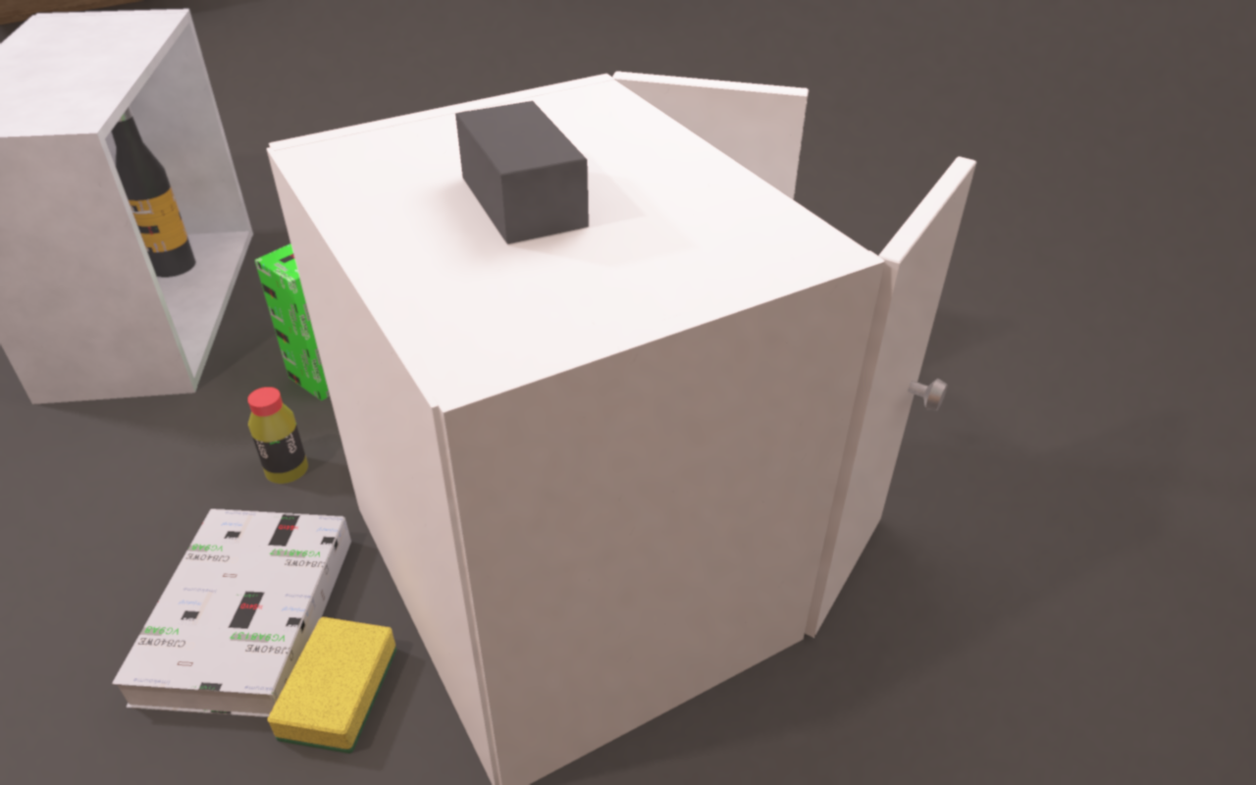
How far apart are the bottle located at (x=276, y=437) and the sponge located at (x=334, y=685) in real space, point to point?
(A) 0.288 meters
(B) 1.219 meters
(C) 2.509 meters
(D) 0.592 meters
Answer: A
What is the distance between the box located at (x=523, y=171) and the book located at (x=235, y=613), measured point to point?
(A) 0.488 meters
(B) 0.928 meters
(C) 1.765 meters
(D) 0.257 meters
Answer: A
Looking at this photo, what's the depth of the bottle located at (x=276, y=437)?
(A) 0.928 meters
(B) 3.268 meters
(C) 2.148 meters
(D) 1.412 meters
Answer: A
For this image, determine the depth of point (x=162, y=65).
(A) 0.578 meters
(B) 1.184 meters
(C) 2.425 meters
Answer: B
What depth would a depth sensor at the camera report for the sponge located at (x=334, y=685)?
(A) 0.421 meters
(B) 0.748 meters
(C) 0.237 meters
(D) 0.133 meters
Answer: B
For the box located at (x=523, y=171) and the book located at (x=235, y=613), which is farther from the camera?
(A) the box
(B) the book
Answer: B
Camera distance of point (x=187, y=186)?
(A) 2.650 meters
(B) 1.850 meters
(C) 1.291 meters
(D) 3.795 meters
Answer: C
